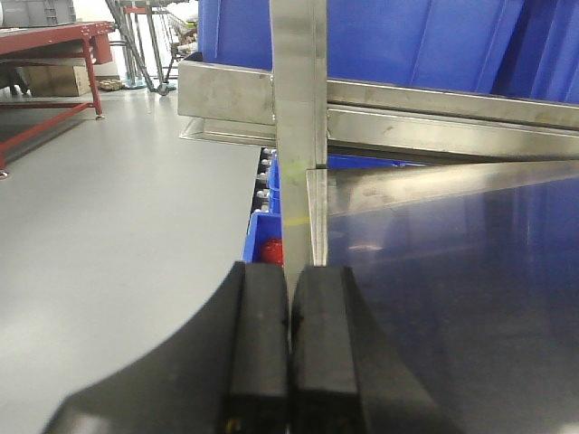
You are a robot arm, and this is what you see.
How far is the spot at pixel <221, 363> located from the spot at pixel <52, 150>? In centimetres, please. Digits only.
309.3
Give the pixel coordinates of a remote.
not visible
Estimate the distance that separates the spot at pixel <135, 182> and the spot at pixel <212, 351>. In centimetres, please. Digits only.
230.5
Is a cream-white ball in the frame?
no
